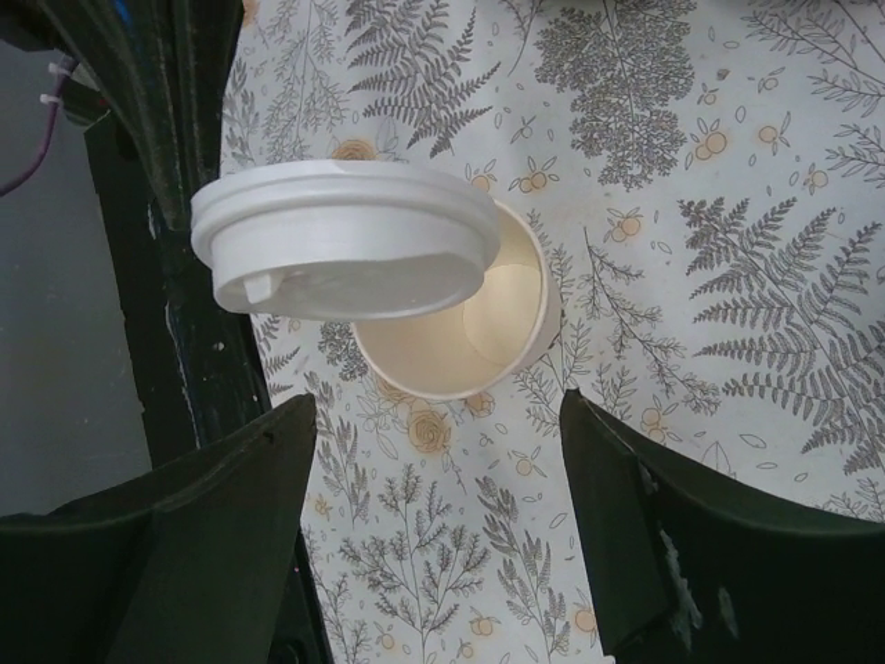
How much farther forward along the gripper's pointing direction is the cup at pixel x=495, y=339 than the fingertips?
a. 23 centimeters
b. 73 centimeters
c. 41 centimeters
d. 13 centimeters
d
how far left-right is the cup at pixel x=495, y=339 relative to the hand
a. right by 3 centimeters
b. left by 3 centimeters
a
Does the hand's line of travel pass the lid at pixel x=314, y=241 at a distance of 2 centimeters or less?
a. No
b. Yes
a
